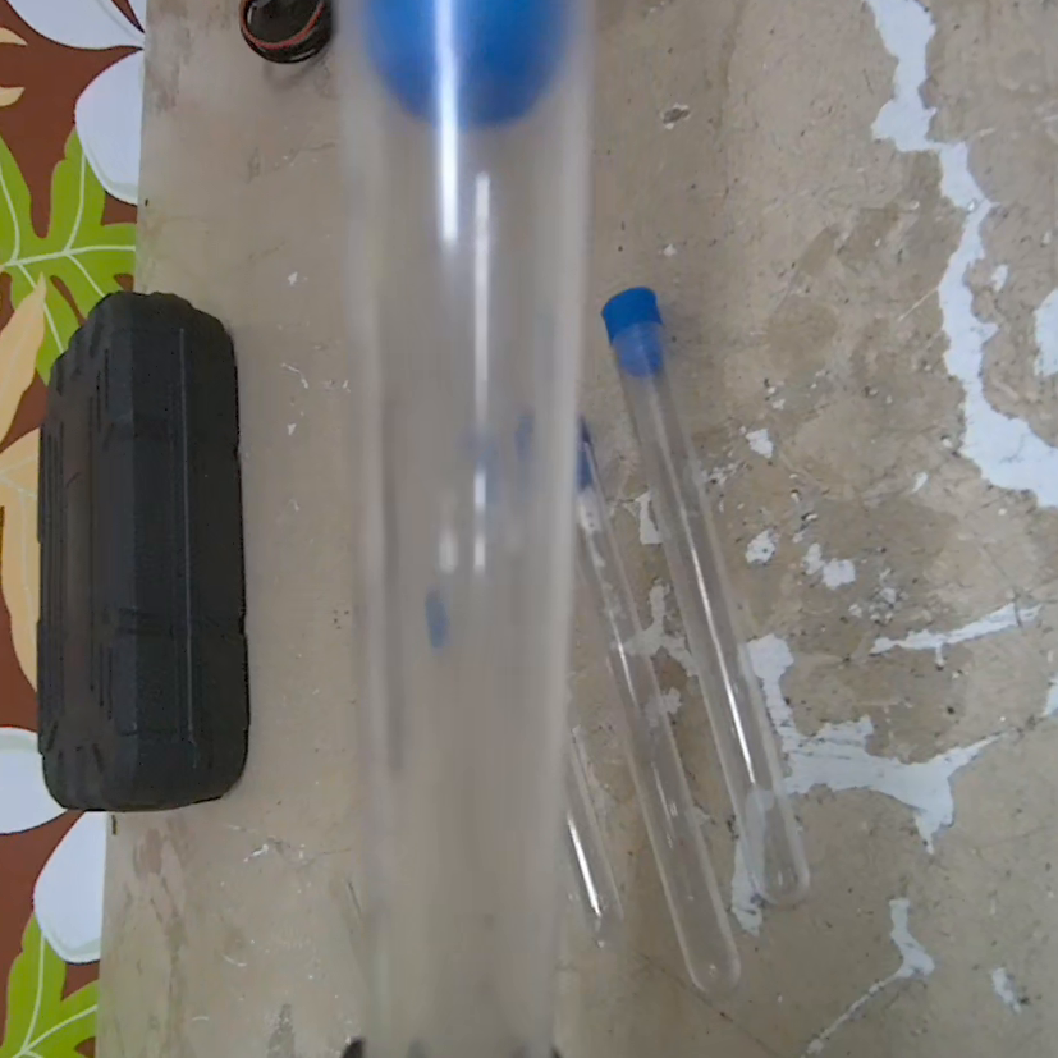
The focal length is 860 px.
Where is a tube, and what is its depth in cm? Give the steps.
Location: (773, 862)
Opposite edges: (634, 288), (781, 904)
Size in the image = √((781 − 634)² + (904 − 288)²) = 633 px
Actual size ≈ 16.2 cm
Distance from the camera = focal length × actual size ÷ size in the image = 860 × 16.2 ÷ 633 = 22.0 cm
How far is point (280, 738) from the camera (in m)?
0.413
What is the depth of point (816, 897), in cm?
21.1
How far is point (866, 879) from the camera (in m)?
0.203
